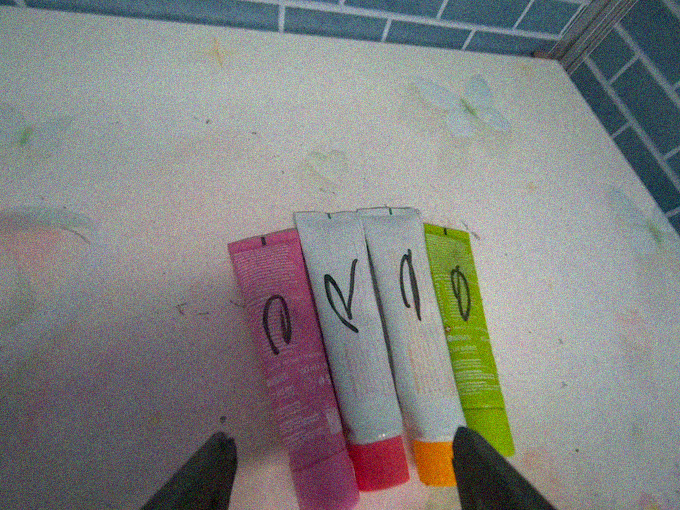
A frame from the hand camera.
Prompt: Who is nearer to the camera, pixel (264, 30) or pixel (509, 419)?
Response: pixel (509, 419)

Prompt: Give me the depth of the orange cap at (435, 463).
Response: approximately 0.139m

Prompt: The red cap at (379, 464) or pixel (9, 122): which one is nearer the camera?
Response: the red cap at (379, 464)

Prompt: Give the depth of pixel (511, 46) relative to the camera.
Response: approximately 0.418m

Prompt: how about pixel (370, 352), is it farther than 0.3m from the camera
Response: no

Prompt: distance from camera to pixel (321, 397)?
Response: approximately 0.141m

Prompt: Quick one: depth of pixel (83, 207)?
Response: approximately 0.176m

